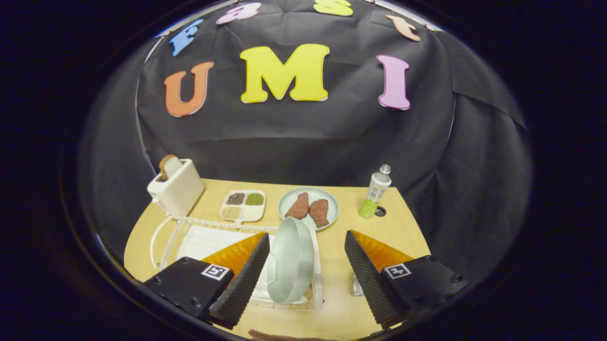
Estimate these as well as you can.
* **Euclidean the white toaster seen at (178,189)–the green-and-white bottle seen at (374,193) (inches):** 24.6
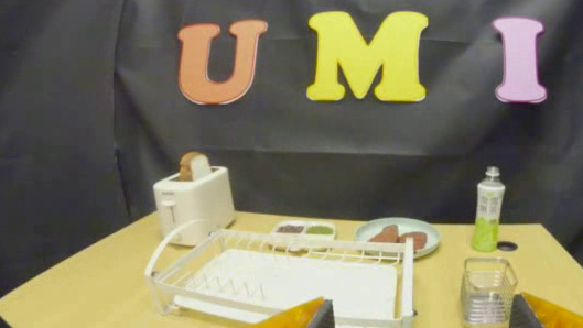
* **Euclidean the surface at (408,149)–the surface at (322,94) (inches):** 12.0
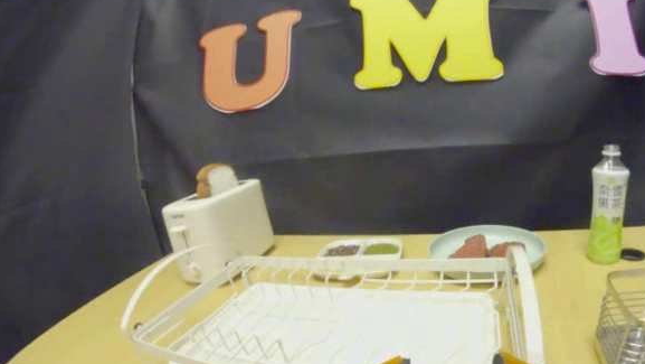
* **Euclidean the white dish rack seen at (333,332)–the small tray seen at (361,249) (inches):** 11.5
